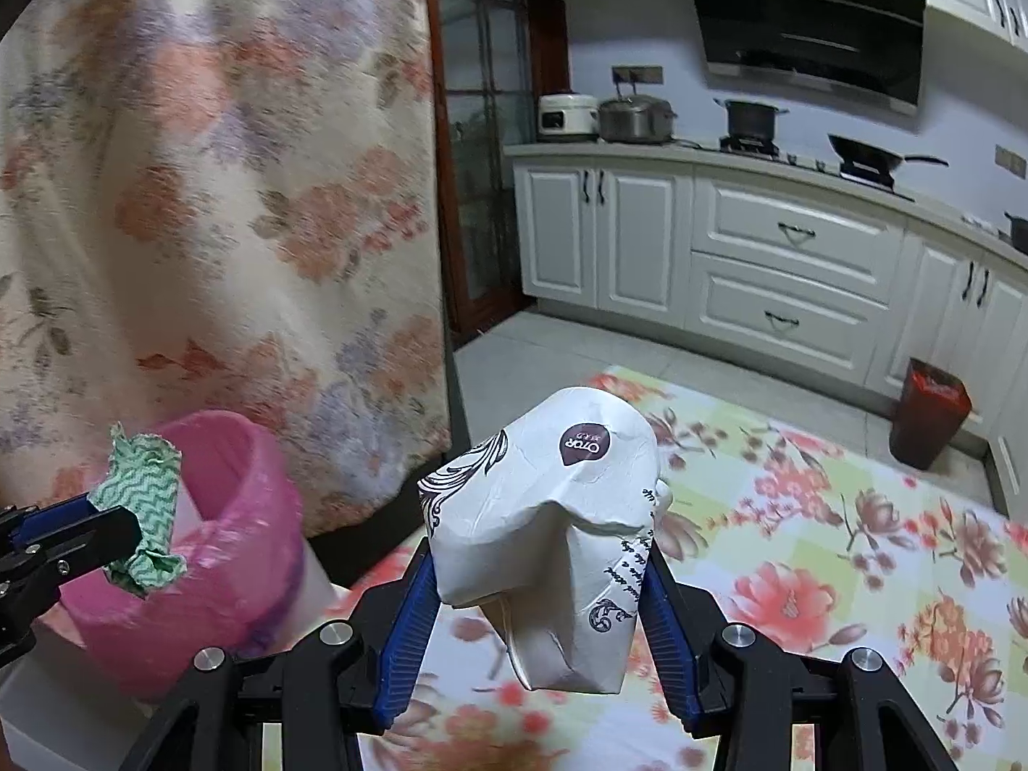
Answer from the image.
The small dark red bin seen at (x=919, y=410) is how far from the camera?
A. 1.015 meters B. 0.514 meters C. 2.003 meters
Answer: A.
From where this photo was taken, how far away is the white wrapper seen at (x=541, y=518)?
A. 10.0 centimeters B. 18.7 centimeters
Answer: A.
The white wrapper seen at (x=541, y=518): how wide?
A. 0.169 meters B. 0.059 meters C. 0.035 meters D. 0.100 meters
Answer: B.
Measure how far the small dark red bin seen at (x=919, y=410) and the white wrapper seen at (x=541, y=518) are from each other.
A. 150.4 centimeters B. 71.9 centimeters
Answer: A.
